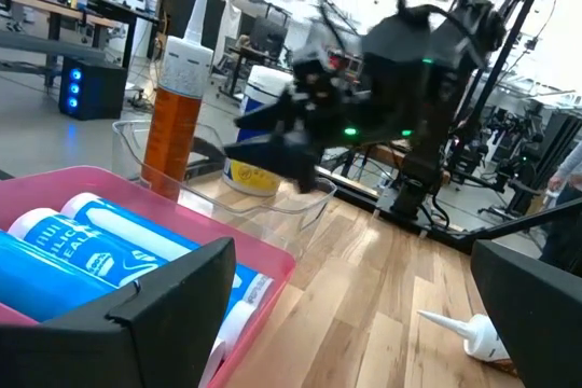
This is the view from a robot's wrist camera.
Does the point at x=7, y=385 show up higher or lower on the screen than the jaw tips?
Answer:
lower
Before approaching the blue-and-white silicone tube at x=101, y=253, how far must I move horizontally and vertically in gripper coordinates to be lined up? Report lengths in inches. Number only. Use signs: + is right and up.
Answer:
-8.0, -3.5
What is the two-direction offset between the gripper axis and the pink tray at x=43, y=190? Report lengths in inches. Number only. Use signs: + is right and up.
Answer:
-11.2, -2.0
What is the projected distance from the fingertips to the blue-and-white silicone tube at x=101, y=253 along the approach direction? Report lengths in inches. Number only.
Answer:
6.3
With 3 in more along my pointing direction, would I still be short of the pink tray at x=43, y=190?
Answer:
yep
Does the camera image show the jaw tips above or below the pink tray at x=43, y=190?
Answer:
below
